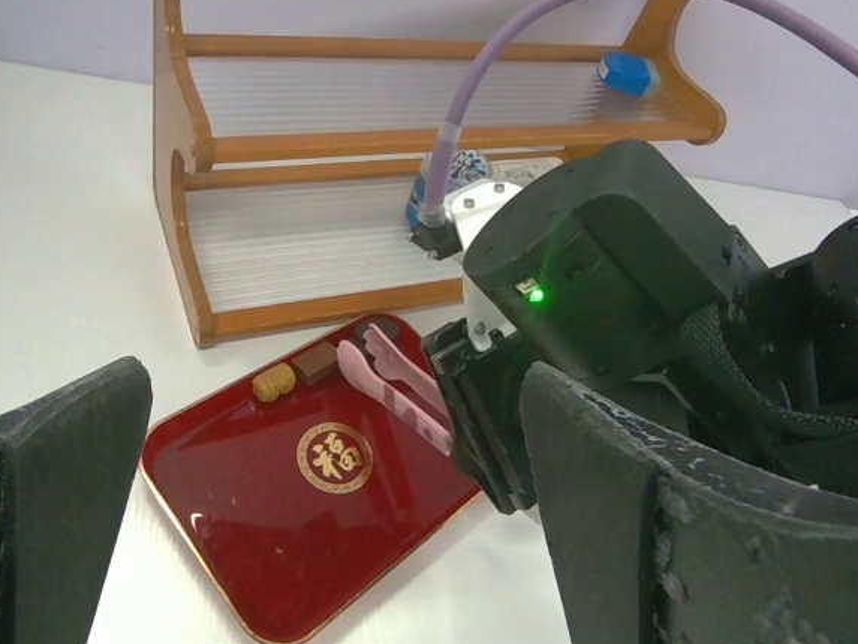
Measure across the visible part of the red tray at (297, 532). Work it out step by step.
Real size ≈ 16.9 cm
Edges: (220, 391), (378, 578)
Size in the image = √((378 − 220)² + (578 − 391)²) = 245 px
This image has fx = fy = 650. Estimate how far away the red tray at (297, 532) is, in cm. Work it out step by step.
Distance from the camera = focal length × real size / size in the image = 650 × 16.9 / 245 = 44.8 cm
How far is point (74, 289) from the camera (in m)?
0.511
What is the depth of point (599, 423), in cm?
10.3
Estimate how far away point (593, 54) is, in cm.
64.0
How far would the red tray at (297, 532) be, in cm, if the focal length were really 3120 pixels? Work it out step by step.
Distance from the camera = focal length × real size / size in the image = 3120 × 16.9 / 245 = 215.2 cm
